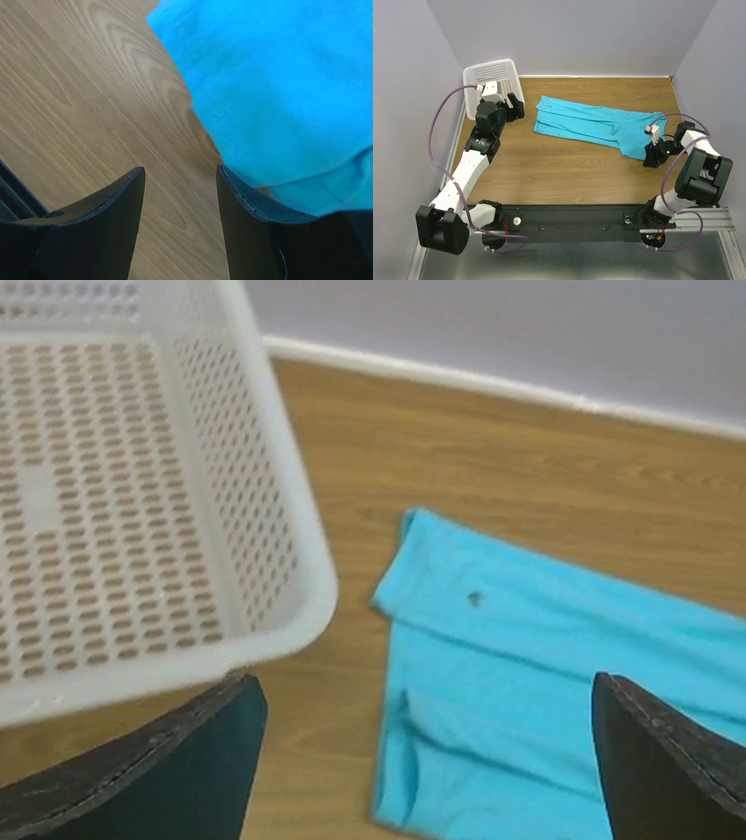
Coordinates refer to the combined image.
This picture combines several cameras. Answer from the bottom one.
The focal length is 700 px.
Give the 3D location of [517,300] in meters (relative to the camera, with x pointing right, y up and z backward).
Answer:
(0.116, 0.206, -0.560)

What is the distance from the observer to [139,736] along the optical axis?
0.359 ft

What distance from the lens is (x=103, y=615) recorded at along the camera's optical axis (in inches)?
16.65

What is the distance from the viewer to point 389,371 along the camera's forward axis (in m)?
0.592

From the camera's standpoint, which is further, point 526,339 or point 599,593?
point 526,339

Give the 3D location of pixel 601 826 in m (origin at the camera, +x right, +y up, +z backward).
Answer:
(0.142, -0.166, -0.410)

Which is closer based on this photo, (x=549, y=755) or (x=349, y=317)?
(x=549, y=755)

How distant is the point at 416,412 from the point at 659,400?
9.86 inches

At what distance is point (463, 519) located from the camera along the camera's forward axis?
52.3 centimetres

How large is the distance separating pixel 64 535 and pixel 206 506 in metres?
0.086

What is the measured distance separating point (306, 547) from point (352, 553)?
0.430ft

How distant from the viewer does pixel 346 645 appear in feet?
1.469

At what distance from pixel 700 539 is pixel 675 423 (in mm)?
135

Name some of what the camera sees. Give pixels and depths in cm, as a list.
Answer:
- t-shirt [575, 626]: 48.6 cm

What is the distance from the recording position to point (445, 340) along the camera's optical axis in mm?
593

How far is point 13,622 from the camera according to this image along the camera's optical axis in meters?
0.409

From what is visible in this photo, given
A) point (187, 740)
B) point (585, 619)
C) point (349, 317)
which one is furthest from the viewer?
point (349, 317)

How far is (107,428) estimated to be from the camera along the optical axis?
497 mm
